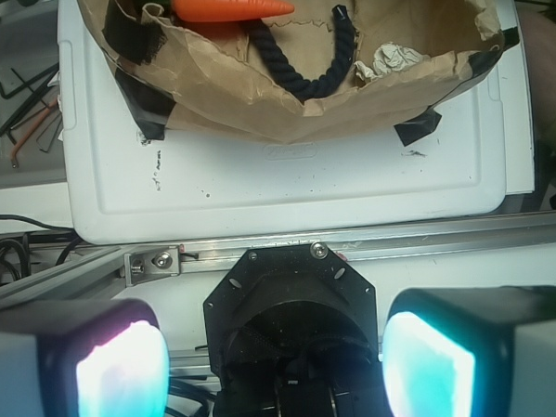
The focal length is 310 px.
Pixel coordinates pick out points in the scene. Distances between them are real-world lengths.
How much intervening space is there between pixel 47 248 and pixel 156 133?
0.184 meters

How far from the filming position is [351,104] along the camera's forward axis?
0.178 m

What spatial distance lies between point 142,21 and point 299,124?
0.106 meters

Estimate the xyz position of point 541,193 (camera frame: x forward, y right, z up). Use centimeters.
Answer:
(30.5, 27.4, 1.5)

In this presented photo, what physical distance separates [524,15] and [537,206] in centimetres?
20.8

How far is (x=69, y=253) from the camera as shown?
31.9 cm

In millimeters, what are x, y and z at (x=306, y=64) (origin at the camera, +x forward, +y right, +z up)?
(285, 27, 134)

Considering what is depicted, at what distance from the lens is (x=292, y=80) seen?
0.280 meters

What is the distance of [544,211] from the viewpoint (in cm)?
30.5

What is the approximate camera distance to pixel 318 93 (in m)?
0.281

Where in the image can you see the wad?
(395, 58)

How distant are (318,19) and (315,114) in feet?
0.541

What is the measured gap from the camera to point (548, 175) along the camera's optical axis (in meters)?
0.305

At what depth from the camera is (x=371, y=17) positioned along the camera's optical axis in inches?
11.02

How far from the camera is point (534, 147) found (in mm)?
303

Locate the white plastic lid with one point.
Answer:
(280,183)
